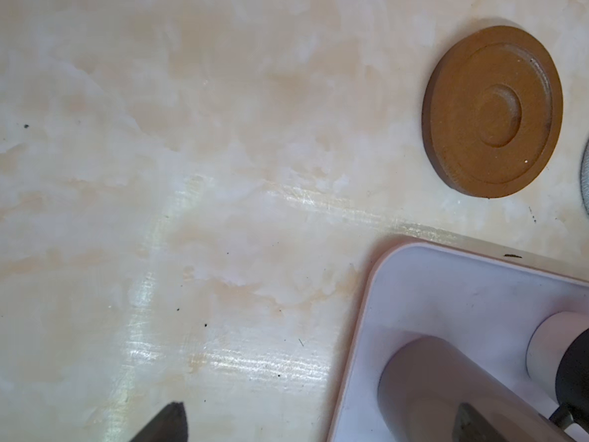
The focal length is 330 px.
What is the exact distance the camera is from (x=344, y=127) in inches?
8.69

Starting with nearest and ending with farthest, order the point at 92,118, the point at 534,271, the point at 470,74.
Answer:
1. the point at 92,118
2. the point at 470,74
3. the point at 534,271

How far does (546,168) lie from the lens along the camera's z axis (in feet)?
0.822

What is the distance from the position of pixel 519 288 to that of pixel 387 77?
189 mm

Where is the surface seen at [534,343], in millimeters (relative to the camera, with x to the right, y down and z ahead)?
(200, 95, 261)

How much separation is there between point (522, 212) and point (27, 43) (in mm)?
337

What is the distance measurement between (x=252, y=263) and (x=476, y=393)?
0.155 metres

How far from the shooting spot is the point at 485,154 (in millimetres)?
231

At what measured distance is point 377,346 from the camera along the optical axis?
9.53 inches

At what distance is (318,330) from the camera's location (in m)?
0.236

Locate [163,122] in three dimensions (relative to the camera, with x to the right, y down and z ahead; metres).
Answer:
(-0.075, -0.054, 0.203)

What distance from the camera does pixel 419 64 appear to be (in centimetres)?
22.4

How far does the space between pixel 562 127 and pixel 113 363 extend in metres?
0.359

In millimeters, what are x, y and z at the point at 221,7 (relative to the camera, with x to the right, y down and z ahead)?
(-41, -116, 200)

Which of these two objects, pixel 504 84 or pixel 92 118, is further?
pixel 504 84

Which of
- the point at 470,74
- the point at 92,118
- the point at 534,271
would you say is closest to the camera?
the point at 92,118

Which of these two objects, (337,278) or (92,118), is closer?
(92,118)

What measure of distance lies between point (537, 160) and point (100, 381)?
332mm

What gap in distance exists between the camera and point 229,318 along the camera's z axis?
225 millimetres

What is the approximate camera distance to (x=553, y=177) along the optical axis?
25.3 cm

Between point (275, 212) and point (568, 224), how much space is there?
0.244 metres

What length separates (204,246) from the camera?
0.216 metres

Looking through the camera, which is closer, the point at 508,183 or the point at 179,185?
the point at 179,185
